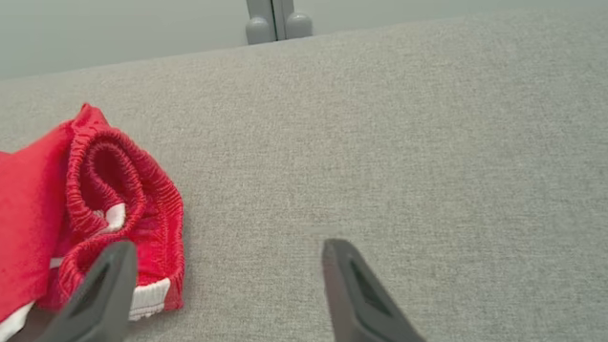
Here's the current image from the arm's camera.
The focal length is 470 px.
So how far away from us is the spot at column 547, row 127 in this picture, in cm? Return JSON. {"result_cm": 31.8}
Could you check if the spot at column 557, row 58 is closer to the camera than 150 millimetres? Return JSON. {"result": false}
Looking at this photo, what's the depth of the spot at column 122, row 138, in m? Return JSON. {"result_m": 0.243}
